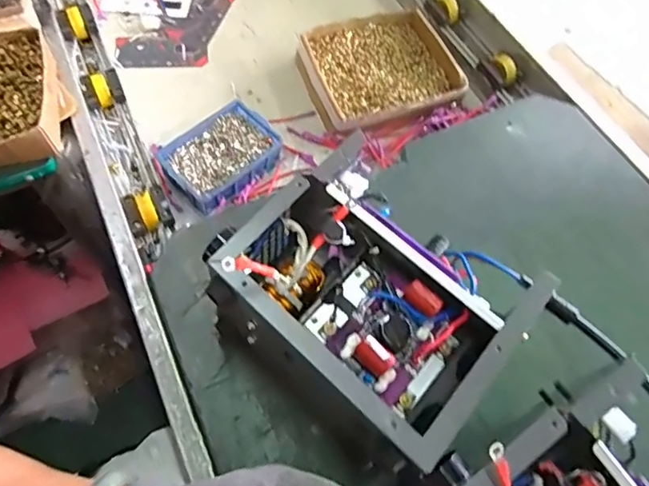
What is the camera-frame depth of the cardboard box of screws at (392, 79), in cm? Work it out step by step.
Edges: (307, 90), (448, 49)
Actual span parallel to the image plane ≈ 22.6 cm
Span in the image = √((448 - 307)² + (90 - 49)²) = 147 px
Focal length ≈ 500 px
Depth = focal length · actual span / span in the image = 500 · 22.6 / 147 = 76.9 cm
